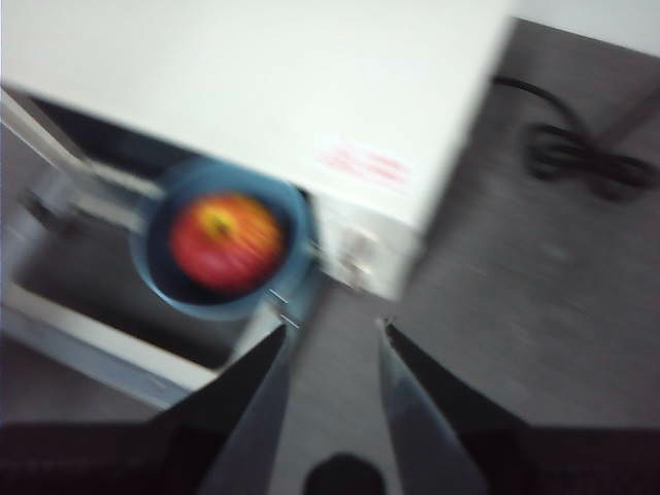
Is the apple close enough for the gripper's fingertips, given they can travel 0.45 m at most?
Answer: yes
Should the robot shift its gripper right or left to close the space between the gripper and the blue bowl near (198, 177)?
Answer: left
